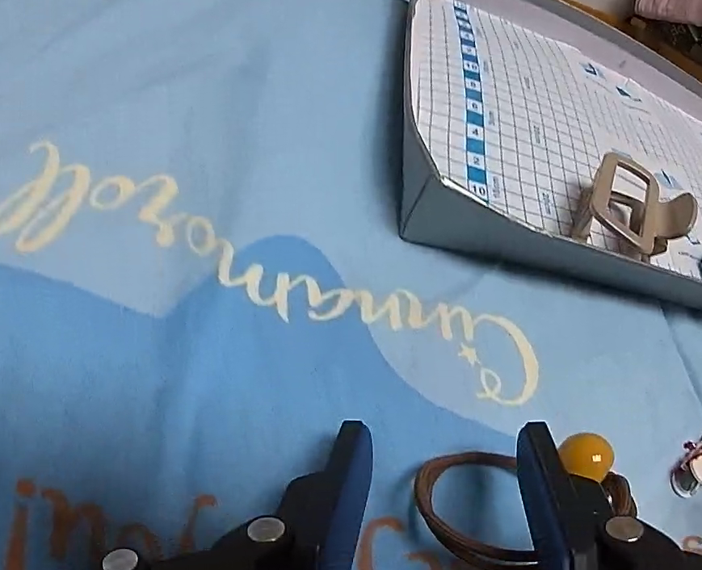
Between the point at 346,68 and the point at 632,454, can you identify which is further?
the point at 346,68

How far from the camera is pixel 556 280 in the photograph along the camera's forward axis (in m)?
0.206

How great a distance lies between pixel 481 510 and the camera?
0.122m

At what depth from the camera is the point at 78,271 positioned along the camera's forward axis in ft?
0.378

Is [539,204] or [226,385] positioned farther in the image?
[539,204]

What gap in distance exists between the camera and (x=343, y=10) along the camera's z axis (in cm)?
26.0

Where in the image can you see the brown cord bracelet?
[493,516]

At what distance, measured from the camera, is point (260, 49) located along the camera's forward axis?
0.212m

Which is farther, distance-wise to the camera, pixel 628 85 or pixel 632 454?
pixel 628 85

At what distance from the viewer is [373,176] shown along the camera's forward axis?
20.6 cm

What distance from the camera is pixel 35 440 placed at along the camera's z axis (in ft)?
0.292

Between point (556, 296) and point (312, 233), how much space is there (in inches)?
4.17

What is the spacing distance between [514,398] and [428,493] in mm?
55

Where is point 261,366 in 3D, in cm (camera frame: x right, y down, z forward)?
(-2.5, 2.3, 13.7)

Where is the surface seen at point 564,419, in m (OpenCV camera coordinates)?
(0.073, 0.047, 0.157)

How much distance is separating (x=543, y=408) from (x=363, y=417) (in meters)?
0.067

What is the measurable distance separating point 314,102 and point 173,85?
0.208 ft

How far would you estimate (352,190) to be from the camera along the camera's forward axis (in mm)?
198
